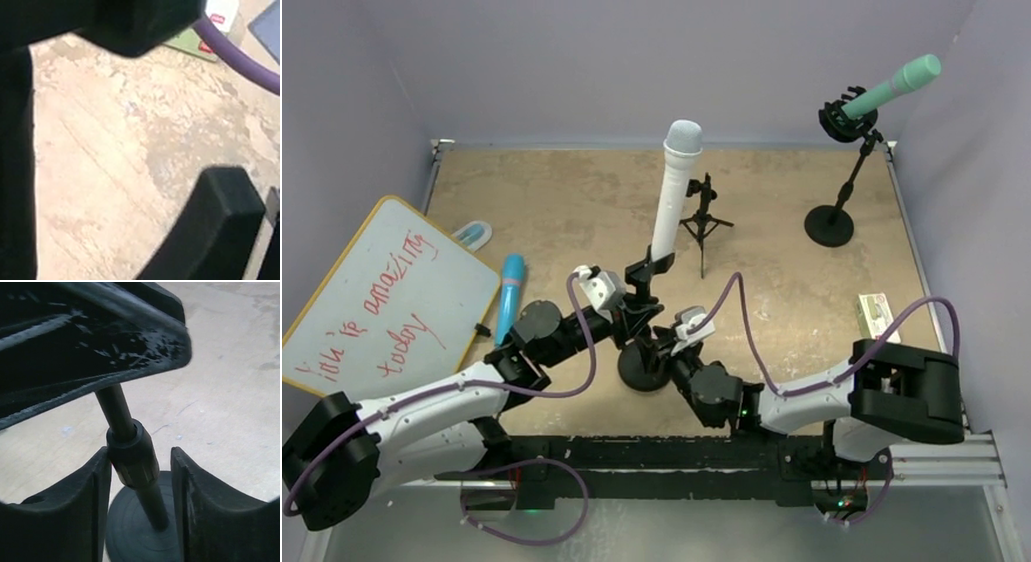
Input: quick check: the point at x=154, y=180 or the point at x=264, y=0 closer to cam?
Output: point at x=154, y=180
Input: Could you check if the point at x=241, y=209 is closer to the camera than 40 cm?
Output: Yes
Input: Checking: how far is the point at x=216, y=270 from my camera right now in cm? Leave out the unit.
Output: 16.6
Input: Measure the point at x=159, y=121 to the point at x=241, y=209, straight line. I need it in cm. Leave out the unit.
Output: 34.7
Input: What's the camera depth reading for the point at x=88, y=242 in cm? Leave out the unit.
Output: 40.5
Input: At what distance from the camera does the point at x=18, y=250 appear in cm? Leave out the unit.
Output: 8.2
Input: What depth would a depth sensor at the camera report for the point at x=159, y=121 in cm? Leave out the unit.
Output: 50.5
